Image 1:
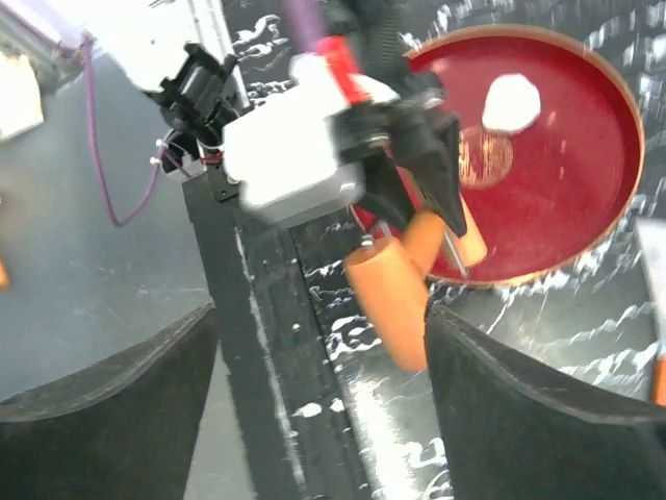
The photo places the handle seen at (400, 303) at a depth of 20.1 centimetres.
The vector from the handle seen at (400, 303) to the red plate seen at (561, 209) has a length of 33.3 centimetres.
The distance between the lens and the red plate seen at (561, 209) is 45.9 centimetres.
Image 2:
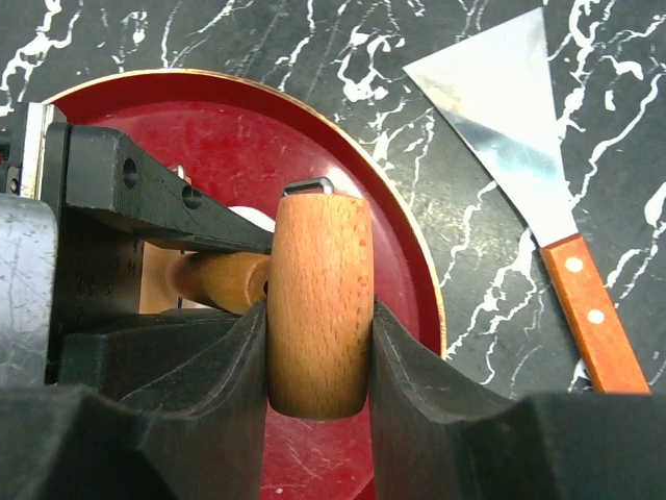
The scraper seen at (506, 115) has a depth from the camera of 25.8 centimetres.
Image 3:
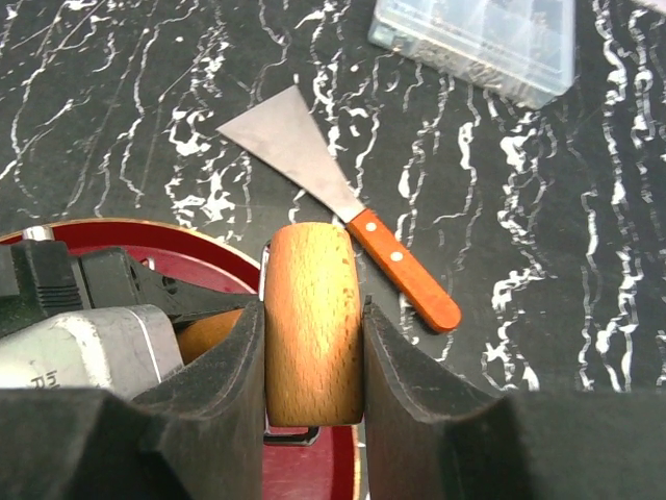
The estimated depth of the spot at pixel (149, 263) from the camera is 29.2 centimetres.
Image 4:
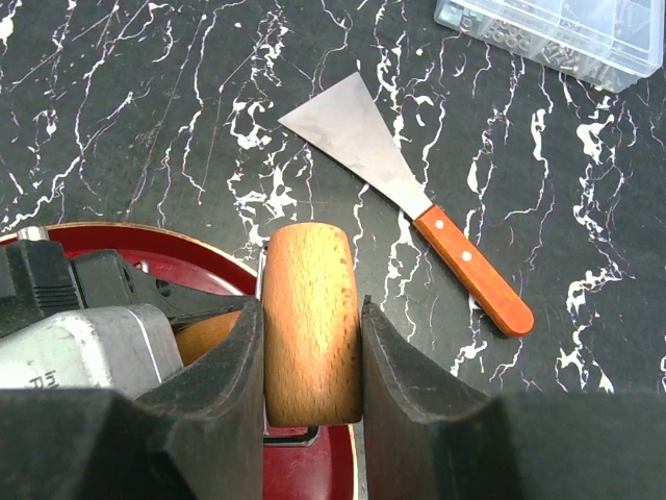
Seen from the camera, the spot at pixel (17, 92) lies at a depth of 30.9 centimetres.
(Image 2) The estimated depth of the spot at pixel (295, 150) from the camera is 26.3 centimetres.
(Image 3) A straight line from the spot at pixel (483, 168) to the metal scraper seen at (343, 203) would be 15.2 centimetres long.
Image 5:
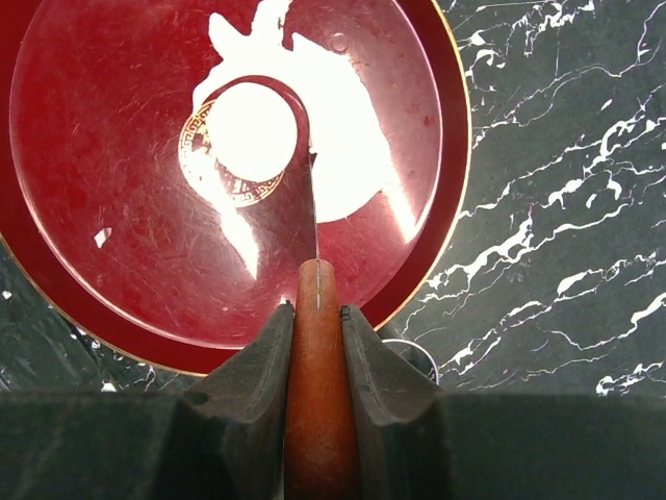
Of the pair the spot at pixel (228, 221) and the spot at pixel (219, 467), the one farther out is the spot at pixel (228, 221).
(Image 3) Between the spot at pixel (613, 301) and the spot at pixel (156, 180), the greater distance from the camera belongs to the spot at pixel (613, 301).
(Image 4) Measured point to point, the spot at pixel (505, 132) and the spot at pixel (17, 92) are 37.9 centimetres apart.
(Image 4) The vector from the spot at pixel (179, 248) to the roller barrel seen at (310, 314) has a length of 18.9 centimetres.
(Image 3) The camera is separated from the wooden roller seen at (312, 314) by 12.6 centimetres.
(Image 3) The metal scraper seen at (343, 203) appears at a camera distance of 36.6 centimetres.
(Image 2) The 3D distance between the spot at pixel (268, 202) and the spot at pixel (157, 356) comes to 14.2 centimetres.
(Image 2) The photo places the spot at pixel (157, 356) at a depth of 13.6 centimetres.
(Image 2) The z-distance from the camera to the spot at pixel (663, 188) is 25.7 centimetres.
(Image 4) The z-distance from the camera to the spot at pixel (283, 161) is 33.9 centimetres.
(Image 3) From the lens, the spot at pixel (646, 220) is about 46.7 centimetres away.
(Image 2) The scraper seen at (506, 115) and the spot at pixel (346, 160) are 9.5 centimetres apart.
